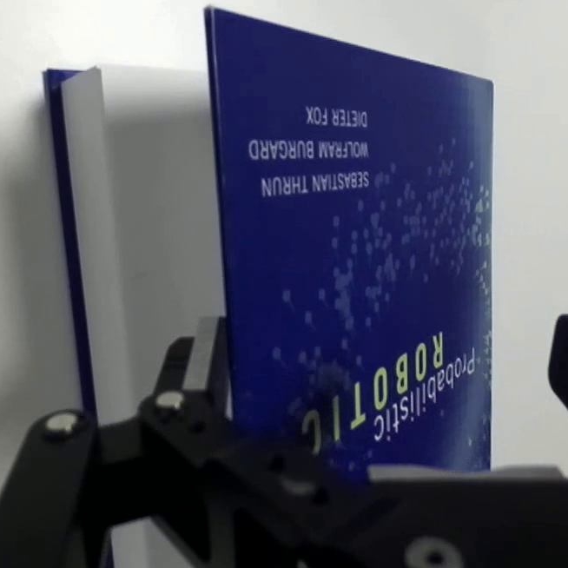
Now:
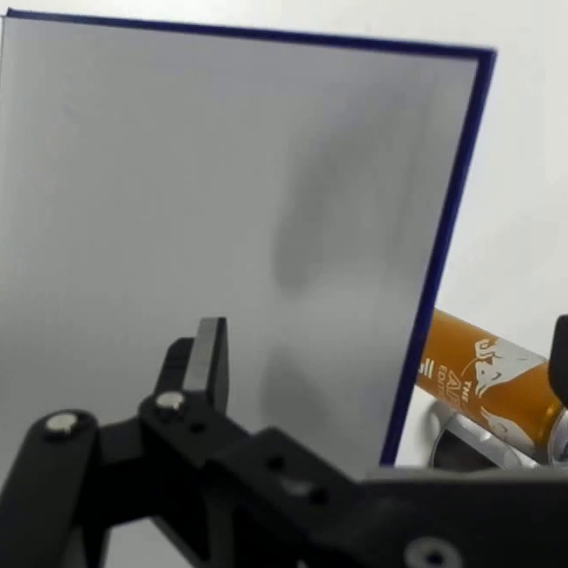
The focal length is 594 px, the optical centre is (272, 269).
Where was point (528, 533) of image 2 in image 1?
on the gripper
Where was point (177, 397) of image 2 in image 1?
on the gripper
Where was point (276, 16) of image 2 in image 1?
out of view
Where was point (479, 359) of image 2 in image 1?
out of view
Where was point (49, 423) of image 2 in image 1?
on the gripper
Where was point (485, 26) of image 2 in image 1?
out of view
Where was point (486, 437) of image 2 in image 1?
out of view
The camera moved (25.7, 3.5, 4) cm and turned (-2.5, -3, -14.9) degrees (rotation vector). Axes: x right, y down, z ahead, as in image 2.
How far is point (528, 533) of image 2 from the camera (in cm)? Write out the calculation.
In image 1: it moves with the camera, so can't triangulate
Estimated depth ~ 7.9 cm
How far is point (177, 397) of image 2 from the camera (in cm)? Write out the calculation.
In image 1: it moves with the camera, so can't triangulate
Estimated depth ~ 11.5 cm
